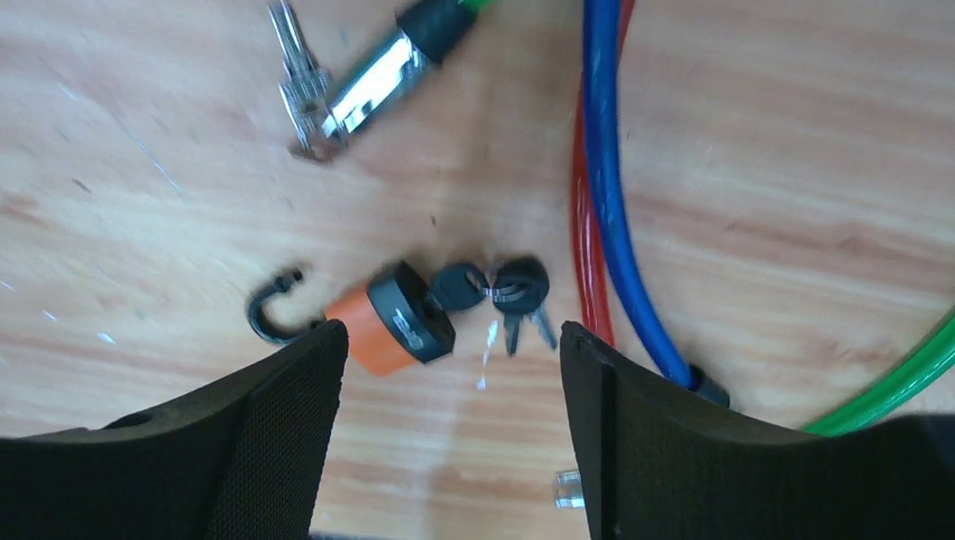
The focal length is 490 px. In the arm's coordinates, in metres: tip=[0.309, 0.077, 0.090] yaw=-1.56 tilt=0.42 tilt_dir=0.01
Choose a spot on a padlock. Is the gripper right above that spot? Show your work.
Padlock: at (399, 326)
Spot straight below the gripper: (460, 242)
Error right in the image ≈ -0.025 m
Error up in the image ≈ -0.029 m
Image right, in the arm's axes = (cos(yaw), sin(yaw)) = (cos(-1.56), sin(-1.56)) = (0.011, -1.000)
Image up, in the arm's axes = (-sin(yaw), cos(yaw)) = (1.000, 0.011)
Move = error right × image right + error up × image up = -0.025 × (0.011, -1.000) + (-0.029) × (1.000, 0.011) = (-0.029, 0.025) m
Target = tip + move = (0.309, 0.077) + (-0.029, 0.025) = (0.280, 0.102) m
Length of the move = √((-0.029)² + 0.025²) = 0.038 m
Lined up (within 0.02 m)? 0.038 ≥ 0.02, so no
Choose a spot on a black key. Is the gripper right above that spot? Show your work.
Black key: at (458, 281)
Spot straight below the gripper: (460, 242)
Error right in the image ≈ 0.000 m
Error up in the image ≈ -0.011 m
Image right, in the arm's axes = (cos(yaw), sin(yaw)) = (cos(-1.56), sin(-1.56)) = (0.011, -1.000)
Image up, in the arm's axes = (-sin(yaw), cos(yaw)) = (1.000, 0.011)
Move = error right × image right + error up × image up = 0.000 × (0.011, -1.000) + (-0.011) × (1.000, 0.011) = (-0.011, 0.000) m
Target = tip + move = (0.309, 0.077) + (-0.011, 0.000) = (0.298, 0.077) m
Length of the move = √((-0.011)² + 0.000²) = 0.011 m
Lined up (within 0.02 m)? 0.011 < 0.02, so yes
